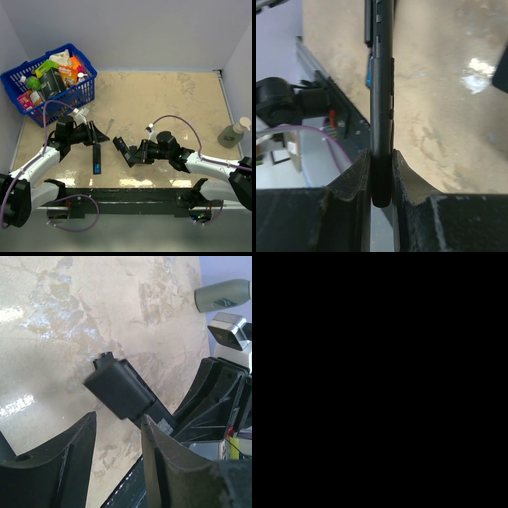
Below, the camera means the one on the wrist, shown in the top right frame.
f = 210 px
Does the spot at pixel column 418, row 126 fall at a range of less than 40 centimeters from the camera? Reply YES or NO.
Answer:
YES
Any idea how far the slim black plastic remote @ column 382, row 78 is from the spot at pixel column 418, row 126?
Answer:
Somewhere around 138 millimeters.
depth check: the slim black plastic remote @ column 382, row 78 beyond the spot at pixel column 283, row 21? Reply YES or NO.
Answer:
NO
